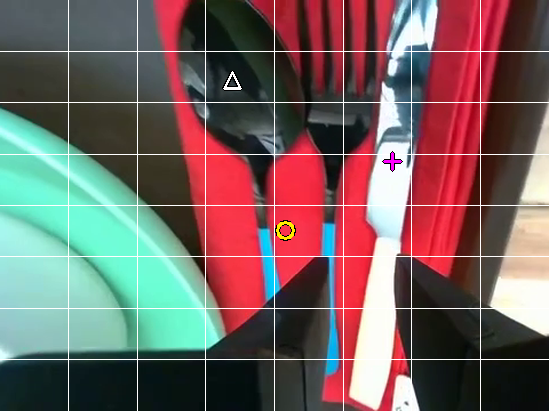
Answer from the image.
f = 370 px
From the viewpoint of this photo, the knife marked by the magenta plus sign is 0.141 metres away.
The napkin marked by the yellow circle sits 0.165 metres from the camera.
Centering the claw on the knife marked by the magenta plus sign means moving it 0.014 metres to the right and 0.022 metres up.
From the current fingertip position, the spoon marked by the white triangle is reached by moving 0.044 metres to the left, 0.052 metres up and 0.043 metres forward.
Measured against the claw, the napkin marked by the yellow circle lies left.
